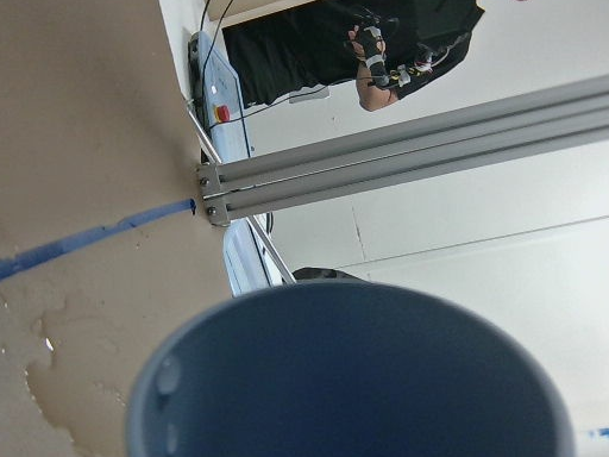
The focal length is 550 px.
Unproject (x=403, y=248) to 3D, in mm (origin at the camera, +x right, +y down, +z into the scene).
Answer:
(445, 88, 2497)

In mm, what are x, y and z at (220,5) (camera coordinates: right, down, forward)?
(-178, -472, 1158)

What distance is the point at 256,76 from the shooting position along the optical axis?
1.53 metres

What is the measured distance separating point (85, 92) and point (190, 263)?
0.20 m

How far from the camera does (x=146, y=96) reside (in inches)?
20.02

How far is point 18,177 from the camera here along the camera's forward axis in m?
0.31

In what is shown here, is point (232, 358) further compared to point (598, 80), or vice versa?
point (598, 80)

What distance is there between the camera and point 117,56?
0.46 meters

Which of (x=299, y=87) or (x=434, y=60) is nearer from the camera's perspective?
(x=434, y=60)

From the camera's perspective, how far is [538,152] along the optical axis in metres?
0.55

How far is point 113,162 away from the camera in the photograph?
421 mm

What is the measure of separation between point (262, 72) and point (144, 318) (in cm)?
122.6

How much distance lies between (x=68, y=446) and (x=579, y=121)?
516mm

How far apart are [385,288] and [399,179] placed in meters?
0.42

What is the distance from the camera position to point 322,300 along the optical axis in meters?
0.16

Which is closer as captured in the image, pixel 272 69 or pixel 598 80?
pixel 598 80

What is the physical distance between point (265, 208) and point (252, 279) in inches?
16.28

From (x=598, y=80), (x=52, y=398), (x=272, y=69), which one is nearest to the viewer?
(x=52, y=398)

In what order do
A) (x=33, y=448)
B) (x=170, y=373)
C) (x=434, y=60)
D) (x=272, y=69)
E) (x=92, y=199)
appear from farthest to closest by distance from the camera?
1. (x=272, y=69)
2. (x=434, y=60)
3. (x=92, y=199)
4. (x=33, y=448)
5. (x=170, y=373)

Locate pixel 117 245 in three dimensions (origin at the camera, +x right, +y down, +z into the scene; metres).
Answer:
(-0.138, 0.013, 0.400)

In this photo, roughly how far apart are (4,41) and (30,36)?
3.1 cm

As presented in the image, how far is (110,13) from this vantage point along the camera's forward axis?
18.34 inches

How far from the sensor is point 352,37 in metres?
1.53
